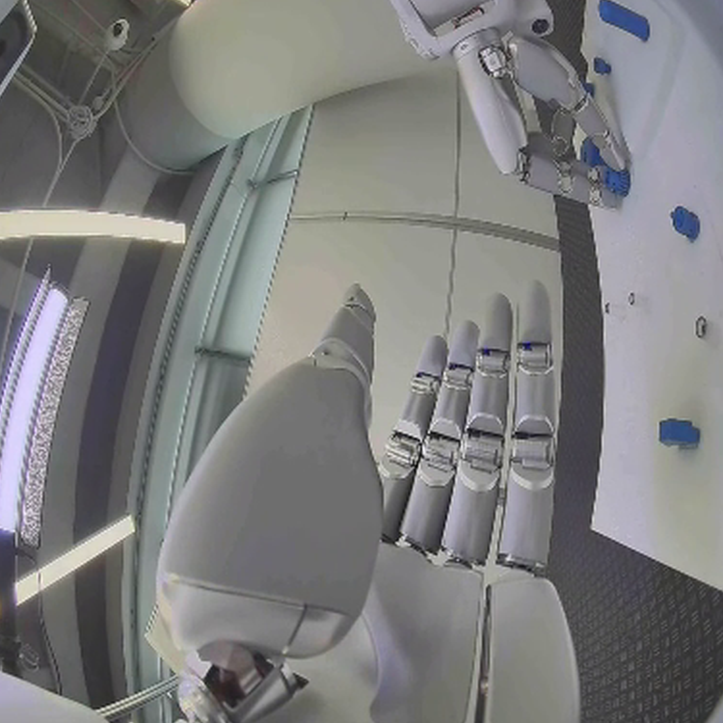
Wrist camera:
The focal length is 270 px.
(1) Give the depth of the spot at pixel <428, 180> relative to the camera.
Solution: Roughly 1.021 metres from the viewpoint.
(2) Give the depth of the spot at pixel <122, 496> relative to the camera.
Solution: Roughly 1.163 metres from the viewpoint.
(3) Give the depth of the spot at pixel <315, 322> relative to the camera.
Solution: Roughly 1.085 metres from the viewpoint.
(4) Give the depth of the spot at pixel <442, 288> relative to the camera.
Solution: Roughly 0.951 metres from the viewpoint.
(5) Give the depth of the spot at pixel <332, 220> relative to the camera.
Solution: Roughly 1.141 metres from the viewpoint.
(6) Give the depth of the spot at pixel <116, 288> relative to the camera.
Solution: Roughly 1.225 metres from the viewpoint.
